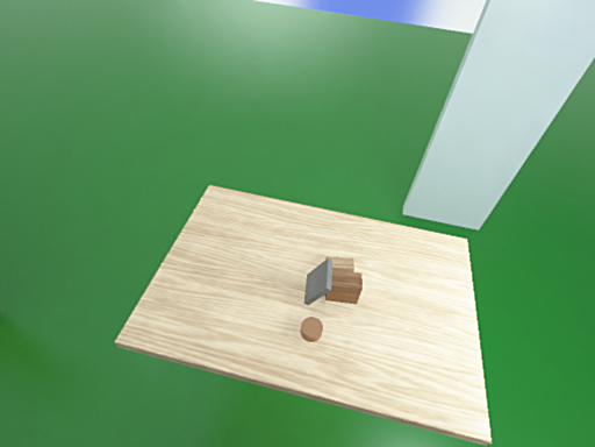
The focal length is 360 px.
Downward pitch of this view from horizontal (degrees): 48°
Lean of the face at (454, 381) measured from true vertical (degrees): 90°
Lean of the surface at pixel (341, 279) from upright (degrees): 89°
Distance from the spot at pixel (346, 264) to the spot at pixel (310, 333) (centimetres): 21.9 centimetres
